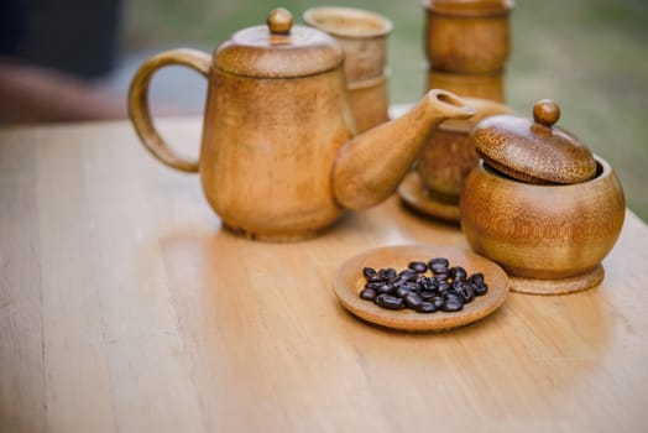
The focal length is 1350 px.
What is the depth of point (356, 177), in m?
0.767
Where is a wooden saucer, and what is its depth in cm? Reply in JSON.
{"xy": [411, 317], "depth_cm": 68.0}
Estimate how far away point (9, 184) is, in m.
0.872
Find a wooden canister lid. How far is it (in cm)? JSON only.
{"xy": [534, 147], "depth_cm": 71.1}
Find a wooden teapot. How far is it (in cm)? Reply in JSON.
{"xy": [287, 132], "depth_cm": 75.8}
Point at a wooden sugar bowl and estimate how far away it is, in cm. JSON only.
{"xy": [542, 204], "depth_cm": 70.4}
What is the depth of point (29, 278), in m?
0.750
